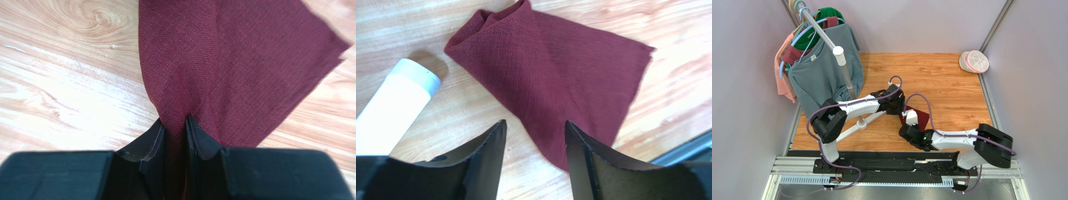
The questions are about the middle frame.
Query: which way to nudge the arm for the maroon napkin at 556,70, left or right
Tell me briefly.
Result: The answer is right.
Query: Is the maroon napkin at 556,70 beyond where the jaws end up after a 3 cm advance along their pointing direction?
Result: Yes
